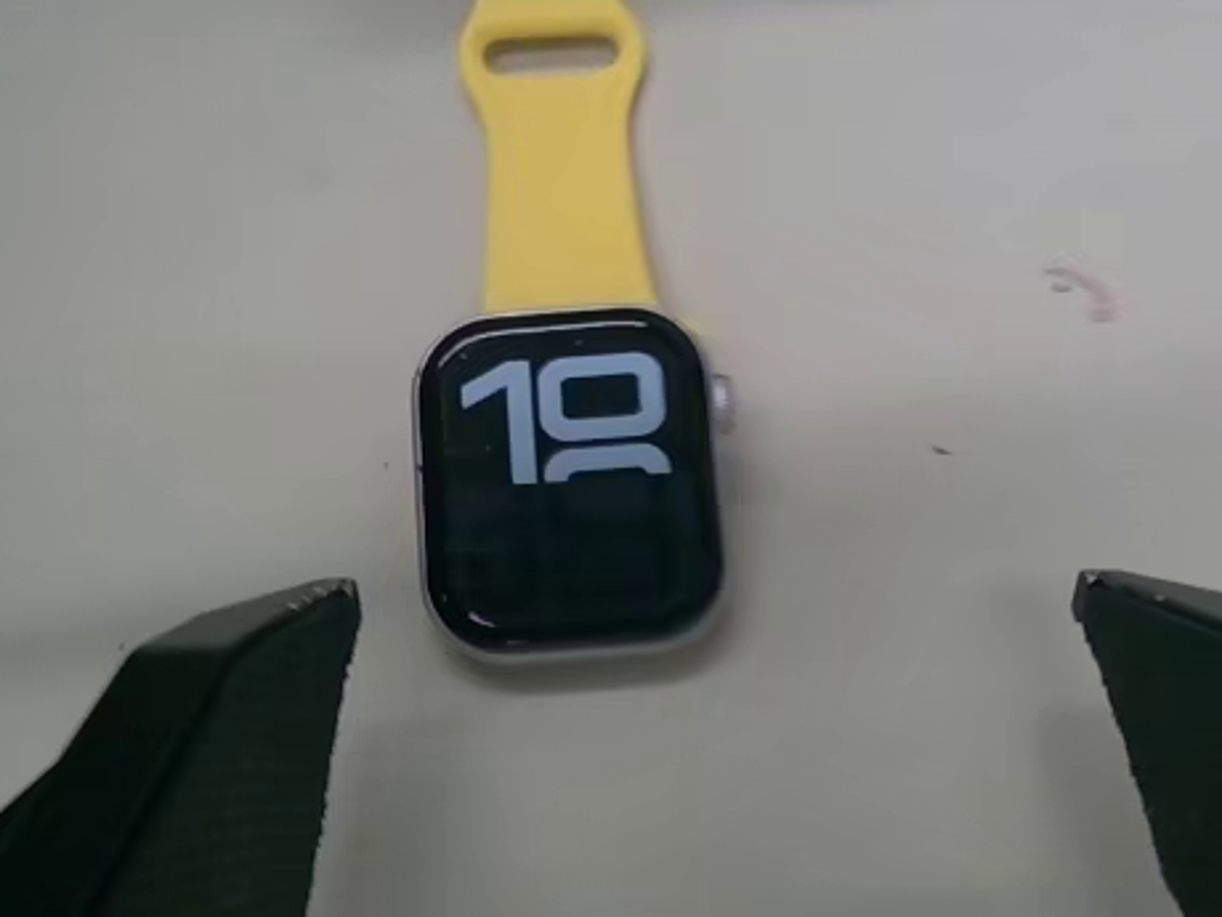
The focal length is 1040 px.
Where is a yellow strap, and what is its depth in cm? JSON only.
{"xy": [556, 126], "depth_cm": 14.7}
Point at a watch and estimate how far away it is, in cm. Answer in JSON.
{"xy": [569, 410], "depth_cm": 11.2}
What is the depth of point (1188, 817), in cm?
8.3
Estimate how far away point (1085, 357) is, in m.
0.13
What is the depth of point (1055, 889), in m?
0.10
